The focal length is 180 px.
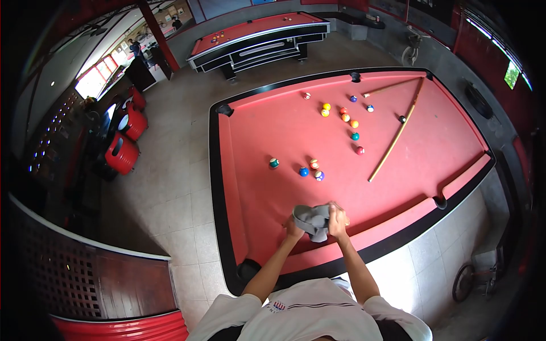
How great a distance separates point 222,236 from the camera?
2.332ft

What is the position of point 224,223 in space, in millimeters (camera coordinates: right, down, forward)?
(-230, 226, 740)

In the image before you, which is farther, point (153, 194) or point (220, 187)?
point (153, 194)

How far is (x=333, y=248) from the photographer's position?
0.624 metres

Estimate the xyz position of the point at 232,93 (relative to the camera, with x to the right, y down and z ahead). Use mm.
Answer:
(-671, -1237, 2461)

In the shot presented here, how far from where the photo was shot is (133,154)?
2.079m

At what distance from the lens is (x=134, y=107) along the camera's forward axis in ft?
7.734

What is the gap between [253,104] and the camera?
1066 millimetres

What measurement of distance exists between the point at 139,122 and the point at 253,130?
2.803m

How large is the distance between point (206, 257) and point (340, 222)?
4.590ft

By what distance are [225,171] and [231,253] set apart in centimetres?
40.6

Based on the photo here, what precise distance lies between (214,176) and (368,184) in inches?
29.97

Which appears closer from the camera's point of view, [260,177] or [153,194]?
[260,177]

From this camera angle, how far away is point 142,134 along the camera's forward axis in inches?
92.84

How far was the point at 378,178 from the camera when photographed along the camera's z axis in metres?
0.743

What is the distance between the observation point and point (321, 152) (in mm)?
855

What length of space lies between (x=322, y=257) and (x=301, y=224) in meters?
0.219

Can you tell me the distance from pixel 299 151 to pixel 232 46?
6.648 feet

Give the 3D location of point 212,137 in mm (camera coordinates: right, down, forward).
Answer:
(-377, -213, 985)

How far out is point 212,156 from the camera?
36.19 inches
